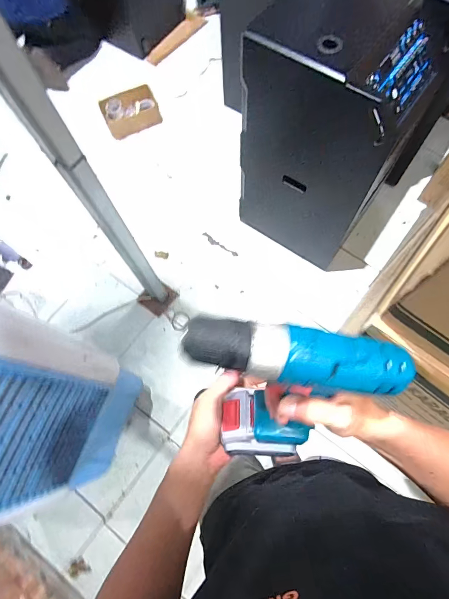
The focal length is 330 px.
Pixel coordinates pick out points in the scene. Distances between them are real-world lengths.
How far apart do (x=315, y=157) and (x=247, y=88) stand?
305 millimetres

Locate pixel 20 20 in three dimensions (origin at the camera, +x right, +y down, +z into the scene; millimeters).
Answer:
(-1054, -1440, 1849)

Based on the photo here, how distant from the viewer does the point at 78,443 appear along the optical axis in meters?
0.857

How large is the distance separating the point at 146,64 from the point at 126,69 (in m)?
0.131

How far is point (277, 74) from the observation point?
1.005 metres

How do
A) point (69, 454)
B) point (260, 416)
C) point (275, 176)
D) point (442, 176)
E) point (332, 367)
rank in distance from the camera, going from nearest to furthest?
point (332, 367) < point (260, 416) < point (69, 454) < point (275, 176) < point (442, 176)

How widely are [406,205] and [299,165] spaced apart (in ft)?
2.762

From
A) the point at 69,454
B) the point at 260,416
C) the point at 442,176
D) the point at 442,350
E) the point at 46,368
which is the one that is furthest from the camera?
the point at 442,176

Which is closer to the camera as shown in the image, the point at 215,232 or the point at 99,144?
the point at 215,232

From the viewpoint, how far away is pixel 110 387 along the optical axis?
0.947 meters

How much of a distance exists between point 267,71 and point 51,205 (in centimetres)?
141.5

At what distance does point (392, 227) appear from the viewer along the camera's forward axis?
5.553 ft

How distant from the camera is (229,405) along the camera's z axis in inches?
15.17

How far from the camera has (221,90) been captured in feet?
6.622

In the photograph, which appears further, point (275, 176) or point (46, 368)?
point (275, 176)

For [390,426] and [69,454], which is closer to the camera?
[390,426]

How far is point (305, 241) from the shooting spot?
151.3cm

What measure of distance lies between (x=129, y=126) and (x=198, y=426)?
6.572ft

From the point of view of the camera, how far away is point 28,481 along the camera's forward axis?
699 mm

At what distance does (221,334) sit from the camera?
0.769 ft

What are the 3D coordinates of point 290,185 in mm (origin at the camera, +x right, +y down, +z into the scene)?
(262, -439, 1296)

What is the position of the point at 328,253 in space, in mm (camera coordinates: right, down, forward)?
(481, -203, 1494)

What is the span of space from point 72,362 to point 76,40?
2.146 m
